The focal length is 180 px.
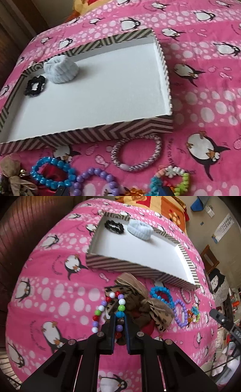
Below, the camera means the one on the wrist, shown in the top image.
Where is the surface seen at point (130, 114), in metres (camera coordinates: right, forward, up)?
(0.013, 0.243, -0.023)

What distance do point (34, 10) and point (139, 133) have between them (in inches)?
35.81

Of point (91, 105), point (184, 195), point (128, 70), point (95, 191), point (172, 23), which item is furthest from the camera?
point (172, 23)

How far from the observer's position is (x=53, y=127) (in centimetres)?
27.6

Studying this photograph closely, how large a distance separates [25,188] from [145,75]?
0.805 feet

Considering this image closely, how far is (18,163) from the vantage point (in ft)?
0.711

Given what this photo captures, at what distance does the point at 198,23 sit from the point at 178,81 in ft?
0.690

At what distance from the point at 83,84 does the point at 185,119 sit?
0.635 ft

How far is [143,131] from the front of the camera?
20.1 cm

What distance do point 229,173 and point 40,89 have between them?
14.87 inches

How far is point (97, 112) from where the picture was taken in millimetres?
265

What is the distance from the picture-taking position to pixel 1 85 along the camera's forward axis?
614mm

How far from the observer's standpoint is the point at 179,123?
0.214 metres

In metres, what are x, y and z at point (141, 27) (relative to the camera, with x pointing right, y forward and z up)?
(0.054, 0.416, 0.182)

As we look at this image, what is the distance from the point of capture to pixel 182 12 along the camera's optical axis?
402 millimetres

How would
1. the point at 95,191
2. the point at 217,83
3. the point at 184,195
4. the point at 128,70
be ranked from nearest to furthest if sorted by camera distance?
the point at 184,195
the point at 95,191
the point at 217,83
the point at 128,70

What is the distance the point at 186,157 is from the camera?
181 millimetres

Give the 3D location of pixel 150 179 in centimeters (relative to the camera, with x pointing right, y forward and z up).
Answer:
(3.4, 17.6, -8.8)

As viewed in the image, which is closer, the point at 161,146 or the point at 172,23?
the point at 161,146

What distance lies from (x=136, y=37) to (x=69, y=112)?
0.202 meters

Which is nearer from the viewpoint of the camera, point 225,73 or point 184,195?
point 184,195

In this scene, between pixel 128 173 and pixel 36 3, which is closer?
pixel 128 173

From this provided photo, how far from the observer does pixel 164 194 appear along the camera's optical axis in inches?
3.71
